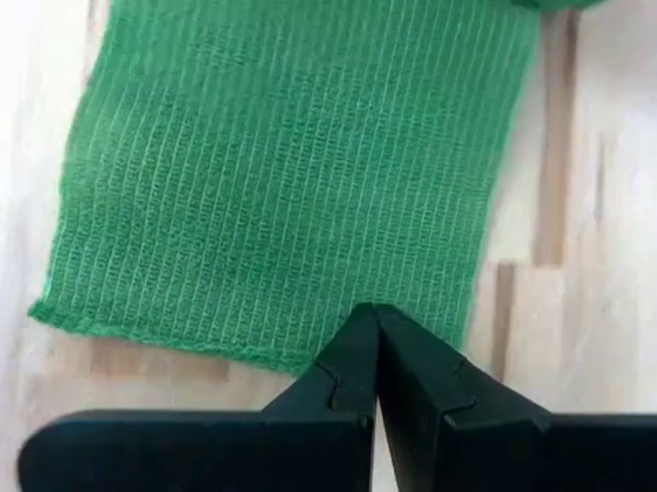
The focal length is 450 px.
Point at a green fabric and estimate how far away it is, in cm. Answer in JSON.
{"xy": [289, 134], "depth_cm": 10.5}
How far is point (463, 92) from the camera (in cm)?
11.2
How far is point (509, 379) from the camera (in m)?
0.117
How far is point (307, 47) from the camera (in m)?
0.106
